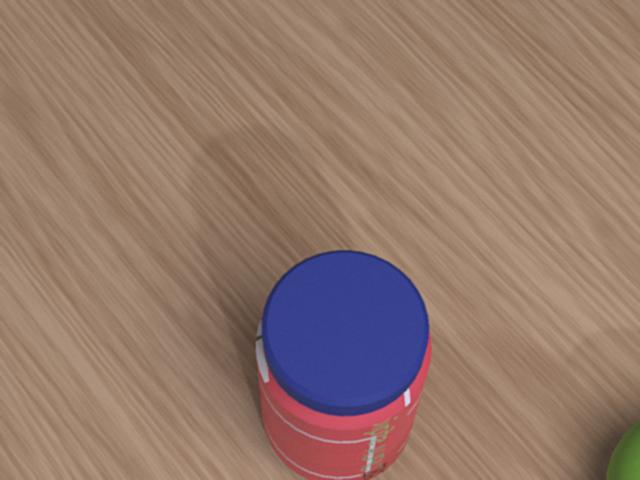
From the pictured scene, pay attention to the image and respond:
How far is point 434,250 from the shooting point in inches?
20.84

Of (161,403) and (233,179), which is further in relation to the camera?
(233,179)

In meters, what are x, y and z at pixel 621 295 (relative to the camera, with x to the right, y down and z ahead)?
(0.133, 0.025, 0.521)

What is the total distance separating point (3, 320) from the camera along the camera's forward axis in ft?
1.68

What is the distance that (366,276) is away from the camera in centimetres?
40.9

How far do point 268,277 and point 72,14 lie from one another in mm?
173

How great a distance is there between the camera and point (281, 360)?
395 mm

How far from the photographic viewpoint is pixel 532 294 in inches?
20.49

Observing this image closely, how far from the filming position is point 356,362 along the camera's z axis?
1.297 feet

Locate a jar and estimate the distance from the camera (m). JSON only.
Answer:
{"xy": [342, 364], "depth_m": 0.395}

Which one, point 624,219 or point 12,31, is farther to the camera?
point 12,31

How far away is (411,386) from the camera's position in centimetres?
41.0

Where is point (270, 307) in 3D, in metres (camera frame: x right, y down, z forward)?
(-0.017, 0.023, 0.404)

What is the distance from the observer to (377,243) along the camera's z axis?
0.53m

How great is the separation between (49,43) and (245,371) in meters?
0.20

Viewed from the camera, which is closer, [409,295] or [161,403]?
[409,295]

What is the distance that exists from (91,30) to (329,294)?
24.1 centimetres

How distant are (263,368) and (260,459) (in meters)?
0.09
